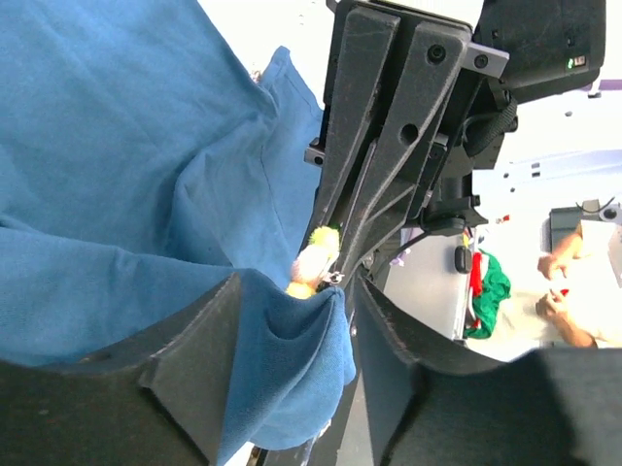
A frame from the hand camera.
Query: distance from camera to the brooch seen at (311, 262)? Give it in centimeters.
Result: Estimated at 14.9 cm.
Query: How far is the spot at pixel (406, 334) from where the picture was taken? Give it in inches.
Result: Close to 3.5 in.
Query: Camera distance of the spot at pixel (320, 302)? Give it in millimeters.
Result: 144 mm.
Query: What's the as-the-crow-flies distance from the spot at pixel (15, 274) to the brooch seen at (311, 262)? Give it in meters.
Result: Roughly 0.145 m in a straight line.
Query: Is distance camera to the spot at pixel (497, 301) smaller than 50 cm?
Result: No
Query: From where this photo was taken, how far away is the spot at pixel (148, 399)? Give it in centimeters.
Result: About 6.5 cm from the camera.
